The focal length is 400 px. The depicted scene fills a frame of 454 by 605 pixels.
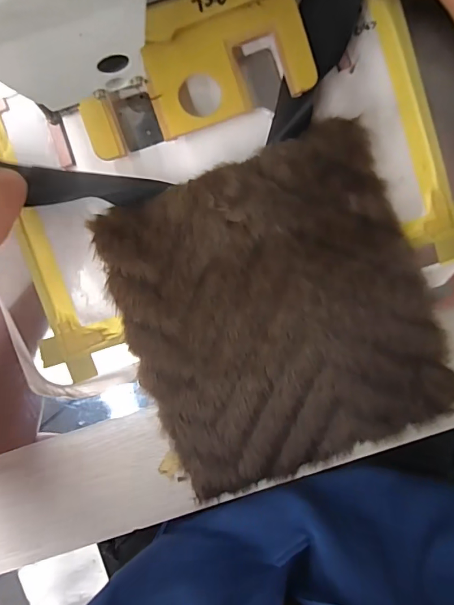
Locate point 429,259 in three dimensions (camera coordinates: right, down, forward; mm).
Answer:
(171, -36, 330)

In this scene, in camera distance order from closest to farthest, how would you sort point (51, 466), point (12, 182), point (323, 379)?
point (12, 182) → point (323, 379) → point (51, 466)

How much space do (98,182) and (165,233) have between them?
0.071 meters

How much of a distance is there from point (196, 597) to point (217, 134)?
34.5 centimetres

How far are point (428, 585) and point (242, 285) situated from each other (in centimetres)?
23.1

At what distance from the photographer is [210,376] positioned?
0.335m

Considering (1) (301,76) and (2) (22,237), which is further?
(2) (22,237)

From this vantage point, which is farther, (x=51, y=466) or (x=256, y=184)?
(x=51, y=466)

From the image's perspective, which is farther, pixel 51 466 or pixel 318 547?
pixel 51 466

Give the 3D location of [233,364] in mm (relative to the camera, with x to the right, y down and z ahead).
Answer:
(6, 52, 334)

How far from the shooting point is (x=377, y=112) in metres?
0.321

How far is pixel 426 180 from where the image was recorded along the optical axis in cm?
32.4

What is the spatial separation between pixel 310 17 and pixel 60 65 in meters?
0.203

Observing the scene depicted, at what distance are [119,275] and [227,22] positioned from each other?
0.690 ft

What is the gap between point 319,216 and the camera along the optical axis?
31.8cm

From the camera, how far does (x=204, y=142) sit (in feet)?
1.079

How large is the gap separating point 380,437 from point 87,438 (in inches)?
10.44

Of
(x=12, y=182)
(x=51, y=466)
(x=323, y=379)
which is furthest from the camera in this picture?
(x=51, y=466)

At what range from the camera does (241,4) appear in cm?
29.9

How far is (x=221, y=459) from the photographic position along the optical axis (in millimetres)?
349

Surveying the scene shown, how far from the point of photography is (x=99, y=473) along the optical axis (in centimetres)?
38.3

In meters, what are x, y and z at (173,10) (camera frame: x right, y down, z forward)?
(-0.039, -0.216, 0.297)

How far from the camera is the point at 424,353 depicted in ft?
1.088
